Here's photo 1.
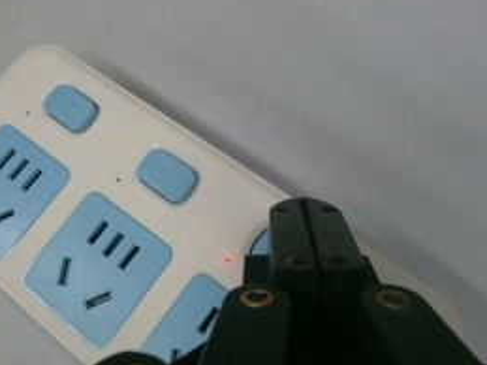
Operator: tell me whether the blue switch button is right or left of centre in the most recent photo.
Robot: Left.
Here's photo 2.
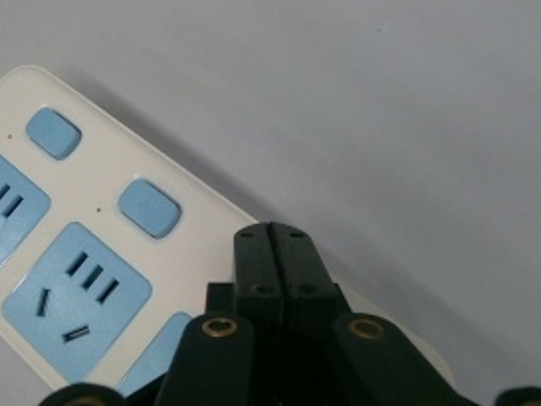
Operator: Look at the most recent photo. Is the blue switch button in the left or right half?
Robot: Left.
